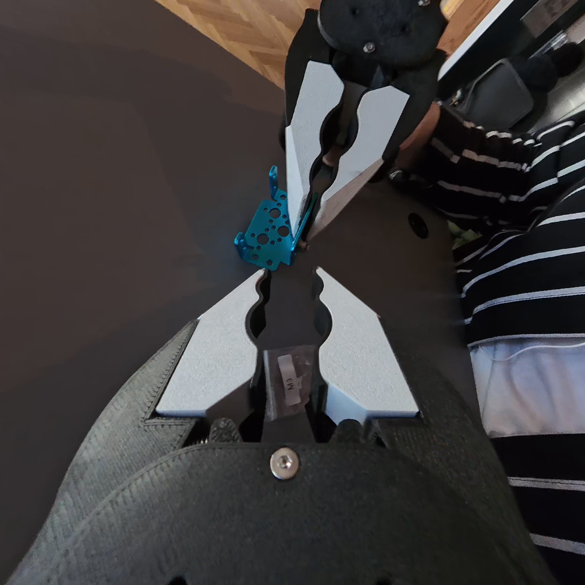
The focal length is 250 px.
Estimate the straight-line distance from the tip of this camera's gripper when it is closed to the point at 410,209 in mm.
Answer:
230

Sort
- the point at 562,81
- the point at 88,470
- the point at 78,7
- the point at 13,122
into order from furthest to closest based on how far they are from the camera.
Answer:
the point at 562,81 → the point at 78,7 → the point at 13,122 → the point at 88,470

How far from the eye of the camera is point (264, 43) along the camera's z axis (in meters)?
2.158

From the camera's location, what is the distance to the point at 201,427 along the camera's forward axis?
0.207 ft

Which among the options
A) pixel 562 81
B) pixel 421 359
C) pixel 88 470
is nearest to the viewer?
pixel 88 470

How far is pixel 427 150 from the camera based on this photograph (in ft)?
0.861

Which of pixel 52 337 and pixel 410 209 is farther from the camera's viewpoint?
pixel 410 209

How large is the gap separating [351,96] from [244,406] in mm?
198

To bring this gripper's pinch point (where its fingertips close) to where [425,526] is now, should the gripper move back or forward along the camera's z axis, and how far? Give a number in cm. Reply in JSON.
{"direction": "back", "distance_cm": 11.1}

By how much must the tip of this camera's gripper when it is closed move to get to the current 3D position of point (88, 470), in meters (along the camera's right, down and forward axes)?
(-0.043, 0.053, -0.100)

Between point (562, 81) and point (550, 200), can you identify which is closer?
point (550, 200)

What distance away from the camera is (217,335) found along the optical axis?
0.087m

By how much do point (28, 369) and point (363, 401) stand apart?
13.5cm

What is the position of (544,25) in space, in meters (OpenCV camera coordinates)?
(2.730, -2.899, 2.661)

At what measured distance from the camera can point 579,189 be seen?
0.224m

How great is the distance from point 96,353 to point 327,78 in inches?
7.60

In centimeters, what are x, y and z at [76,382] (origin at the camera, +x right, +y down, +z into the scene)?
(-9.6, 4.0, 10.9)

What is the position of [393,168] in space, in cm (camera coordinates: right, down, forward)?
(11.9, -14.7, 29.0)

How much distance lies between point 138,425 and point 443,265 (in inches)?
13.02

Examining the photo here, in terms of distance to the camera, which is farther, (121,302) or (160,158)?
(160,158)

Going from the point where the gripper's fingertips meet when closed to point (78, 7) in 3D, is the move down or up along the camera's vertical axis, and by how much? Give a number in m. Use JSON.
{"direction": "up", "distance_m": 0.185}

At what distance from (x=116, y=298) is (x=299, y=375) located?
0.372ft

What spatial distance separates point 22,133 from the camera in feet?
0.427

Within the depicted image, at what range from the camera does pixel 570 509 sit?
0.169 meters

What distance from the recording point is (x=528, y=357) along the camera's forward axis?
8.41 inches

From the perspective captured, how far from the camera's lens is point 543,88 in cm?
182.4

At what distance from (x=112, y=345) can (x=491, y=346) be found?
309 mm
